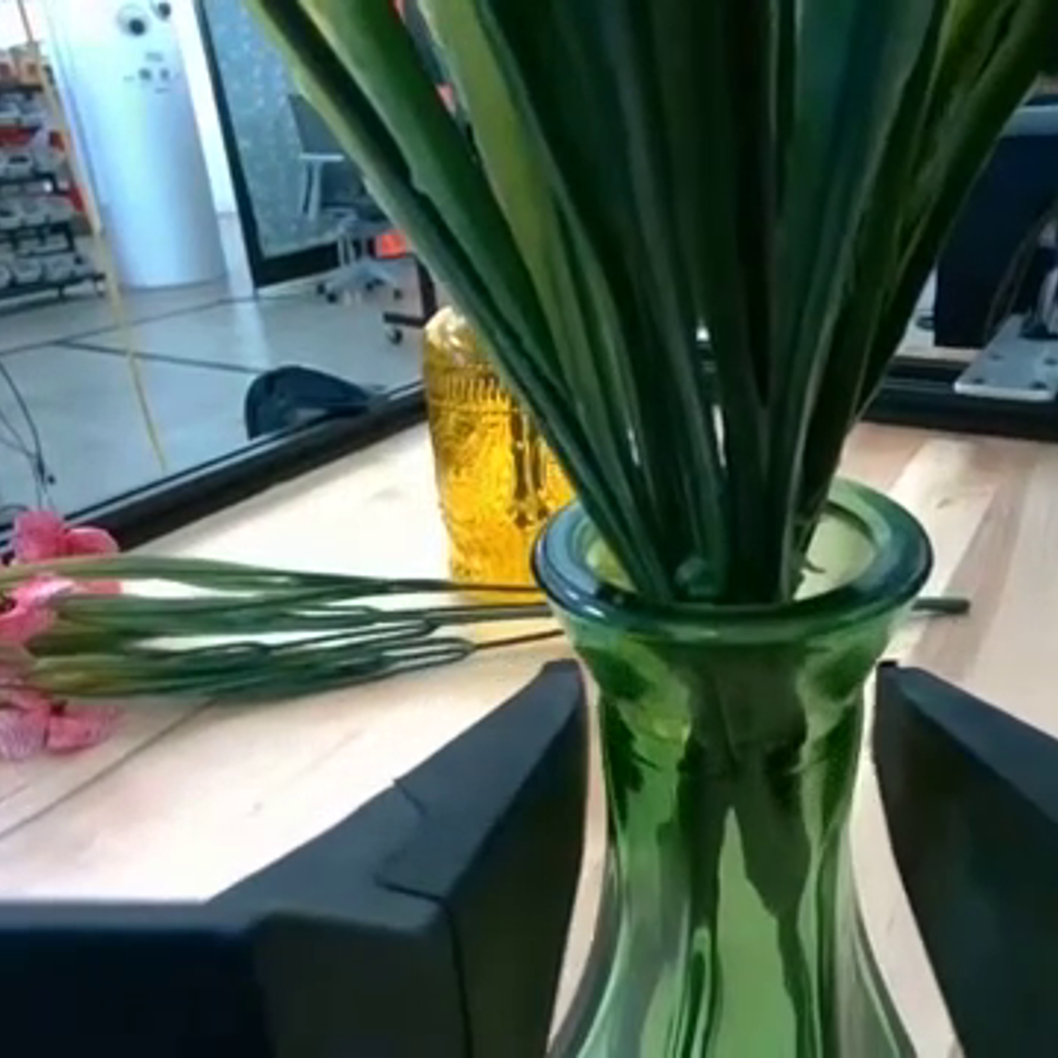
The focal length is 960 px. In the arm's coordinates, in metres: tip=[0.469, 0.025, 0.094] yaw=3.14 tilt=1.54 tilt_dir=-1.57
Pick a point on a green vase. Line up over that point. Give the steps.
Green vase: pixel (730, 974)
Where the gripper would land: below the picture
Error right in the picture ≈ -0.002 m
Error up in the picture ≈ -0.021 m (as if seen from straight overhead; perspective puts the point's pixel above the landing spot)
Picture right, in the arm's axes = (cos(yaw), sin(yaw)) = (cos(3.14), sin(3.14)) = (-1.000, 0.002)
Picture up, in the arm's axes = (-sin(yaw), cos(yaw)) = (-0.002, -1.000)
Move = error right × picture right + error up × picture up = -0.002 × (-1.000, 0.002) + (-0.021) × (-0.002, -1.000) = (0.002, 0.021) m
New position = tip + move = (0.469, 0.025) + (0.002, 0.021) = (0.471, 0.046) m
Length of the move = √(0.002² + 0.021²) = 0.021 m
Lined up before moving (within 0.02 m)? 0.021 ≥ 0.02, so no
